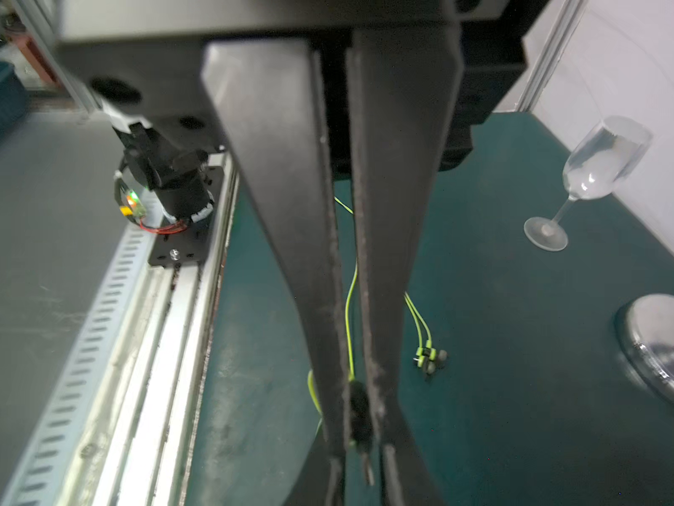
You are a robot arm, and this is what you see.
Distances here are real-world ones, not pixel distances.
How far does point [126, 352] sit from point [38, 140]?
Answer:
Approximately 49.5cm.
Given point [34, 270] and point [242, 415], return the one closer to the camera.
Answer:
Point [242, 415].
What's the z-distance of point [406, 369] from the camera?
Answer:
Approximately 33.1cm.
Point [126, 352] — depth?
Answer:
Approximately 33.4cm.
